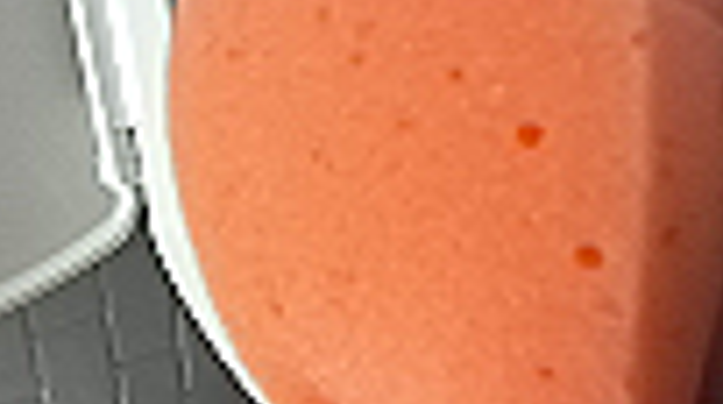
Between pixel (67, 357) and pixel (102, 131), the one closer to the camera is pixel (102, 131).
Between pixel (74, 102) and pixel (152, 393), the one closer to the camera is pixel (74, 102).
Measured point to point, pixel (152, 393) and pixel (102, 131) are five hundred twenty-three millimetres apart.
Seen from the camera, pixel (46, 322) lies at a depth of seven hundred twenty-seven millimetres.
